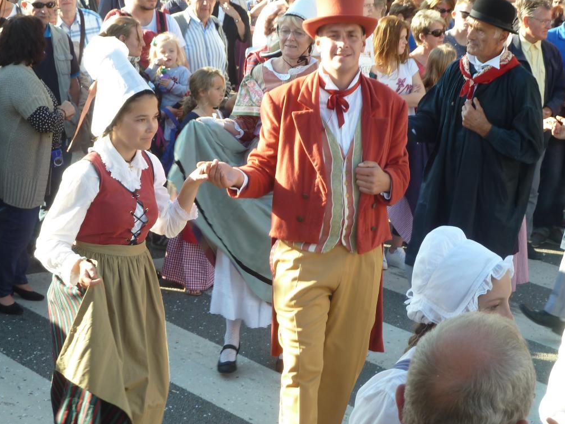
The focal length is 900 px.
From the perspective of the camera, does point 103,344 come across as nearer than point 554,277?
Yes

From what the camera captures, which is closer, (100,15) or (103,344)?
(103,344)

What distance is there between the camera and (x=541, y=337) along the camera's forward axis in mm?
6181

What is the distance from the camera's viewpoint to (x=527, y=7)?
797 centimetres

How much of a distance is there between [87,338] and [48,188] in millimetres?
2977

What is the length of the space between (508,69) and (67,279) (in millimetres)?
3064

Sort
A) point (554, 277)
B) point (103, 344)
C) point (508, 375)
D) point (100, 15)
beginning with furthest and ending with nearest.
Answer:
point (100, 15) > point (554, 277) > point (103, 344) > point (508, 375)

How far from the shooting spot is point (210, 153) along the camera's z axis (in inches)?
222

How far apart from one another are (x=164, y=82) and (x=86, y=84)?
637 millimetres

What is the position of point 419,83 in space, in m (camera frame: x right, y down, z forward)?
(1.15, -1.08, 7.49)

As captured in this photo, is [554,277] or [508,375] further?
[554,277]

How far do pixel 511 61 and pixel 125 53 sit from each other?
254 centimetres

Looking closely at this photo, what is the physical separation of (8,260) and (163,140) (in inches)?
73.4

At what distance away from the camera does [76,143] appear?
19.1 ft

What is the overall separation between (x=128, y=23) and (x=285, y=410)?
425 centimetres

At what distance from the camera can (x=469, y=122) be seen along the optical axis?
214 inches

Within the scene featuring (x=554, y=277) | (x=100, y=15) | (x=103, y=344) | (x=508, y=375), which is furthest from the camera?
(x=100, y=15)

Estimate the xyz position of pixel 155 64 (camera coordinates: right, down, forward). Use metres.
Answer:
(-1.09, -1.26, 7.73)

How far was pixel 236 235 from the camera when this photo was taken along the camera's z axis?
5612 mm

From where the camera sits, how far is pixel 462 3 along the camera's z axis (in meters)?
9.07

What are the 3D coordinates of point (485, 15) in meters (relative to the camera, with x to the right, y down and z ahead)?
(1.20, -1.16, 5.28)

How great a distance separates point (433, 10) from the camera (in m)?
8.76

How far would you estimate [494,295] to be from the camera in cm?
289
